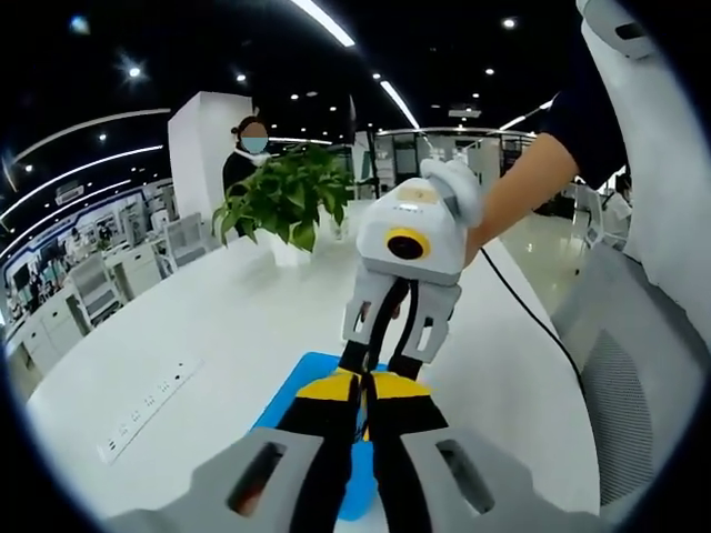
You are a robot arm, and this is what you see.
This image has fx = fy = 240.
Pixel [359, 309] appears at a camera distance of 17.4 centimeters.
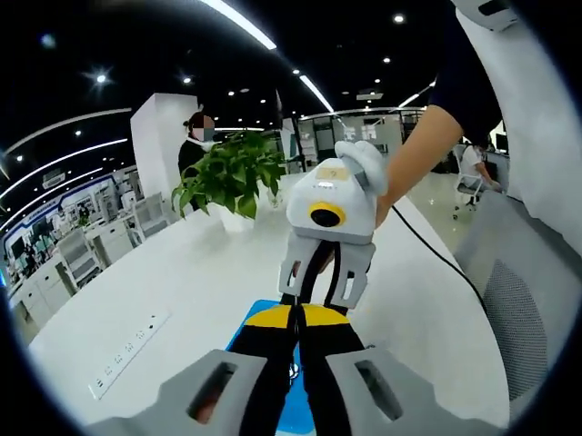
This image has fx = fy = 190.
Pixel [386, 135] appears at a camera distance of 497.1 centimeters.
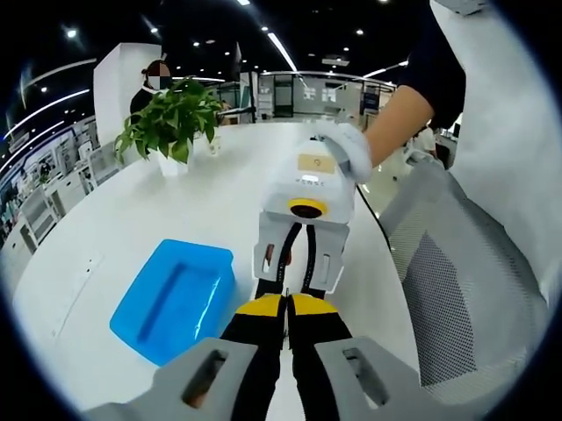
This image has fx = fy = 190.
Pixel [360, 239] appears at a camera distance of 31.1 centimeters.
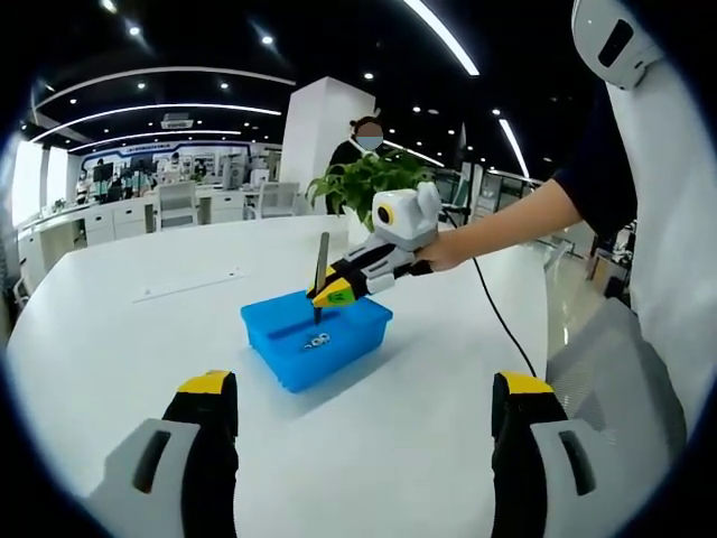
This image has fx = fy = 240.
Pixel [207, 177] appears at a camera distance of 442.4 centimeters.
